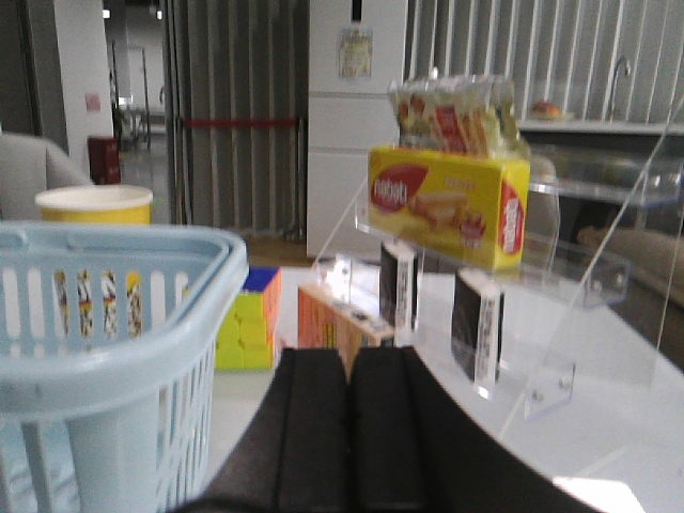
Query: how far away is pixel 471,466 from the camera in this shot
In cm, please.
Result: 7.5
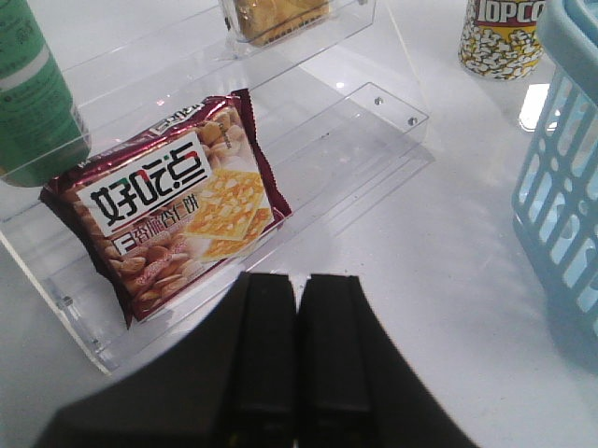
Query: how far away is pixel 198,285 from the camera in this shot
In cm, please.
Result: 34.8
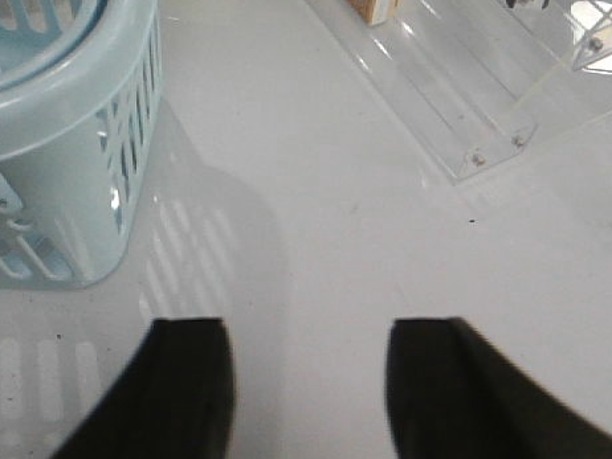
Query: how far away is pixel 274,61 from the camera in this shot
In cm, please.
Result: 45.4
